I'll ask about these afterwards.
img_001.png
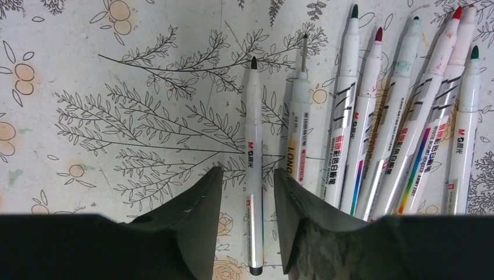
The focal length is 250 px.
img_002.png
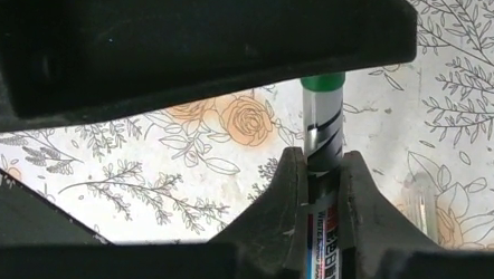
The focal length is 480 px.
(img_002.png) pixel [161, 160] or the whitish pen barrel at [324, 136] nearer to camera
Going with the whitish pen barrel at [324, 136].
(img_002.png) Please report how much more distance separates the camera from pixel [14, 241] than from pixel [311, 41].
Pixel [14, 241] is farther by 9.6 inches.
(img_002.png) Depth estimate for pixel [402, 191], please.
The depth is 9.2 inches.
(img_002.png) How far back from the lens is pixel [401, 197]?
9.2 inches, roughly.
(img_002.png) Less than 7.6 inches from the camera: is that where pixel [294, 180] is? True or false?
True
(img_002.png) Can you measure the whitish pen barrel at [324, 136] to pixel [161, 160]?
Straight line: 7.0 inches.
